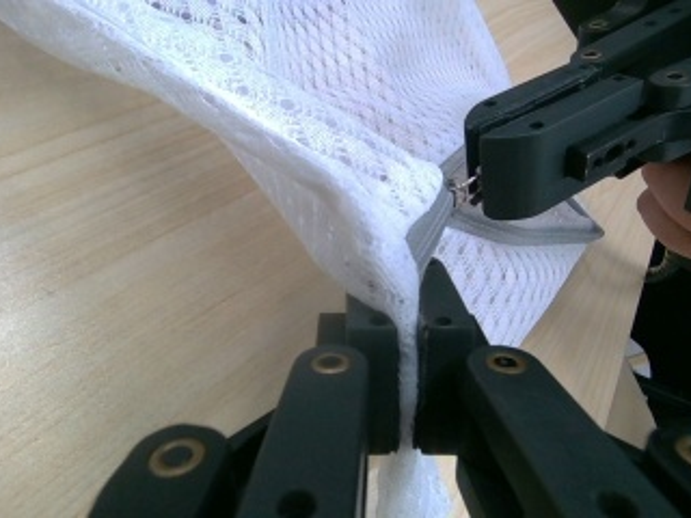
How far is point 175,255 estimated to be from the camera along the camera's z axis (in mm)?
134

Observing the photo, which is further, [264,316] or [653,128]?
[264,316]

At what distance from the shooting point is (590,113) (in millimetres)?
110

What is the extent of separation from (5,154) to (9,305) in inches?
1.51

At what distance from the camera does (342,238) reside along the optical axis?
0.092 metres

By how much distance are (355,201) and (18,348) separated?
0.085 meters

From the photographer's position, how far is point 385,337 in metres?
0.080

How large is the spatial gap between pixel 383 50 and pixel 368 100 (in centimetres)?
3.2

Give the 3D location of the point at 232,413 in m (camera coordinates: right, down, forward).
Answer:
(-0.031, 0.043, 0.129)

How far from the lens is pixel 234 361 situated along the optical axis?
0.442 ft

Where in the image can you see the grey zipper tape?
(437,221)

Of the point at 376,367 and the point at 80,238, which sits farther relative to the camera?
the point at 80,238

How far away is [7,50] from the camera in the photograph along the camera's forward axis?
12.5 centimetres

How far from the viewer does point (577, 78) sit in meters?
0.120

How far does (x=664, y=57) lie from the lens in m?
0.132

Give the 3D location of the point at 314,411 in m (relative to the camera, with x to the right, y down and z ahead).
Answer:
(-0.004, 0.020, 0.061)

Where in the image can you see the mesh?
[320, 106]

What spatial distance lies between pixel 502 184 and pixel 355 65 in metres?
0.109

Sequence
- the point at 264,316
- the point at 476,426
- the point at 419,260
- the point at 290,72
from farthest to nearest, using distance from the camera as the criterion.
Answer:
the point at 290,72 → the point at 264,316 → the point at 419,260 → the point at 476,426
